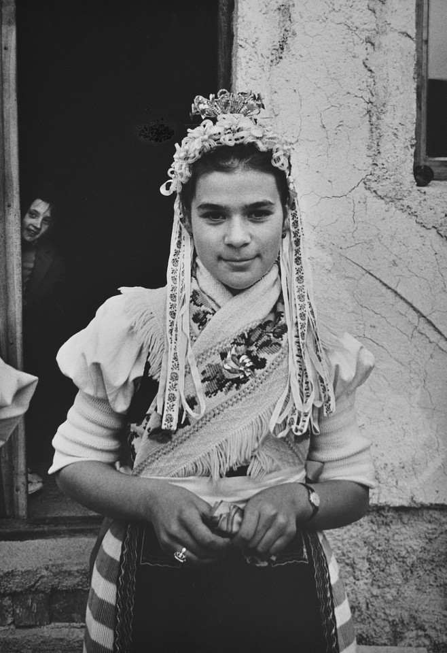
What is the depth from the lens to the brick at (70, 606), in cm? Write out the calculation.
Edges: (49, 606), (86, 606)
True span across the view: about 12.9 cm
Span in the image = 86 - 49 = 37 px
Focal length: about 600 px
Distance from the camera = focal length * true span / span in the image = 600 * 12.9 / 37 = 209.2 cm
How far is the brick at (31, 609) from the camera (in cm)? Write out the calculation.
Edges: (12, 610), (49, 610)
True span across the view: about 12.7 cm
Span in the image = 49 - 12 = 37 px
Distance from the camera = focal length * true span / span in the image = 600 * 12.7 / 37 = 205.9 cm
